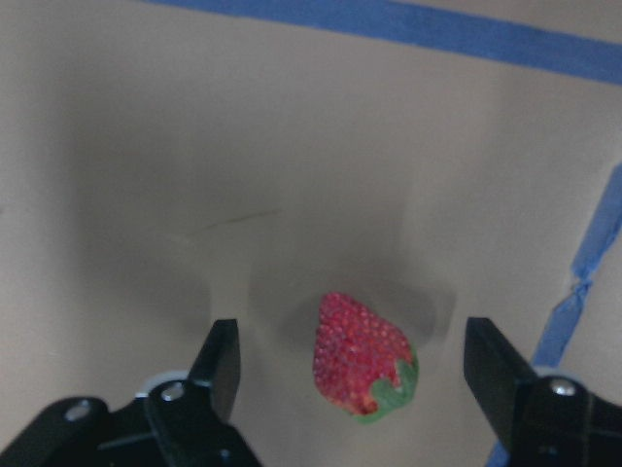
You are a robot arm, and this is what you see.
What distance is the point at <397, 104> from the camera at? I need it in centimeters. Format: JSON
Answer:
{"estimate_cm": 12.7}
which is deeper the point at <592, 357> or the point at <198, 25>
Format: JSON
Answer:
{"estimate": "point at <592, 357>"}
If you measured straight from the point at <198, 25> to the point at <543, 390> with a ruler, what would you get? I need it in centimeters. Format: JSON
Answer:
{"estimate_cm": 12.6}
